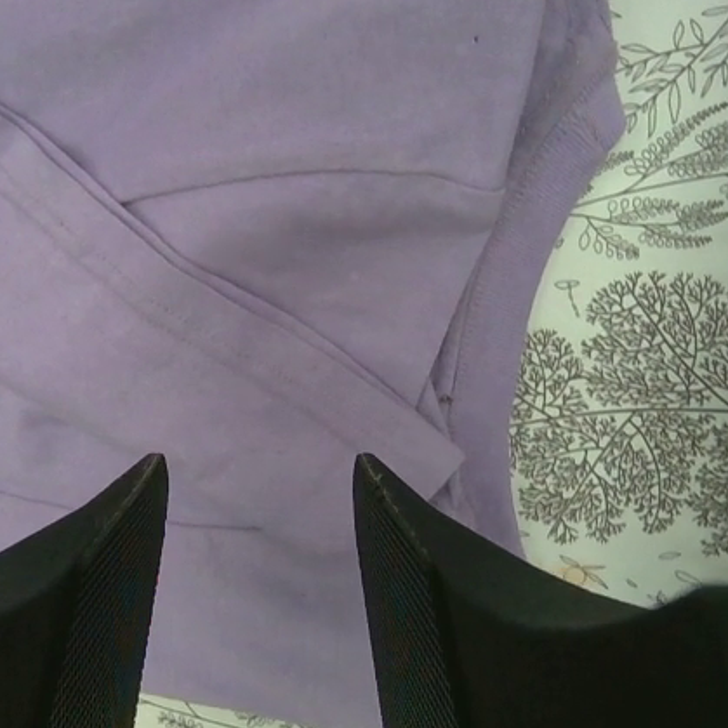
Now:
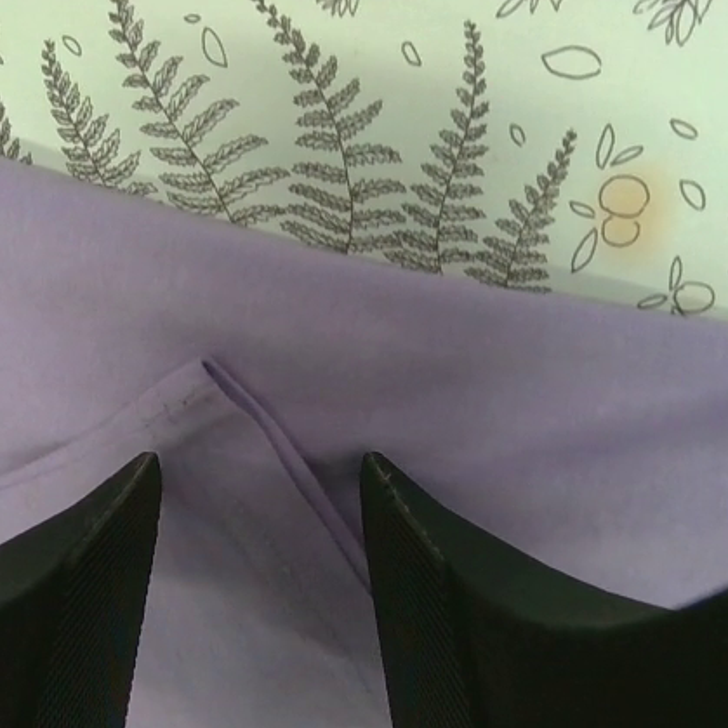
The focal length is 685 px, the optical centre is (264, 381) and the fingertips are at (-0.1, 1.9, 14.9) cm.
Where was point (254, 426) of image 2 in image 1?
[21, 133]
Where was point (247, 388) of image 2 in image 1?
[8, 106]
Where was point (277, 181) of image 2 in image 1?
out of view
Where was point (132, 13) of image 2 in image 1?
out of view
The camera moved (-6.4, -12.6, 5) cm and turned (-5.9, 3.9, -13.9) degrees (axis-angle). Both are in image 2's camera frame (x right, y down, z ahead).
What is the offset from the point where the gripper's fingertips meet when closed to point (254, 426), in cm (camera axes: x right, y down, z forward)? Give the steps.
Match in image 1: (21, 133)
Lens distortion: small
Corrected for the turn = (21, 133) rotated by (5.9, -3.9, 13.9) degrees = (35, -19)
Parallax in y = -19 - 426 = -445 px
Pixels from centre = -19 - 381 = -400 px
Depth = (focal length · move down - pixels from centre · move ahead) / parallax = (685 · (-12.6) - (-400) · 5) / (-445) = (-8631 - (-2000)) / (-445) = -6631 / (-445) = 14.9 cm
Right of the camera = (x - centre x) · depth / focal length = (254 - 264) · 14.9 / 685 = -0.2 cm
Down from the camera = (y - centre y) · depth / focal length = (426 - 381) · 14.9 / 685 = 1.0 cm
From the fingertips = (right, down, depth) - fingertips = (-0.2, 1.0, 14.9) - (-0.1, 1.9, 14.9) = (-0.1, -0.9, 0.0) cm
Between the fingers? maybe
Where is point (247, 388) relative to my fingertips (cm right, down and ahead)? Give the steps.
Match in image 1: (8, 106)
Lens distortion: small
Corrected for the turn = (8, 106) rotated by (5.9, -3.9, 13.9) degrees = (28, -53)
Parallax in y = -53 - 388 = -441 px
Pixels from centre = -53 - 381 = -434 px
Depth = (focal length · move down - pixels from centre · move ahead) / parallax = (685 · (-12.6) - (-434) · 5) / (-441) = (-8631 - (-2170)) / (-441) = -6461 / (-441) = 14.7 cm
Right of the camera = (x - centre x) · depth / focal length = (247 - 264) · 14.7 / 685 = -0.4 cm
Down from the camera = (y - centre y) · depth / focal length = (388 - 381) · 14.7 / 685 = 0.2 cm
From the fingertips = (right, down, depth) - fingertips = (-0.4, 0.2, 14.7) - (-0.1, 1.9, 14.9) = (-0.3, -1.7, -0.2) cm
Between the fingers? maybe
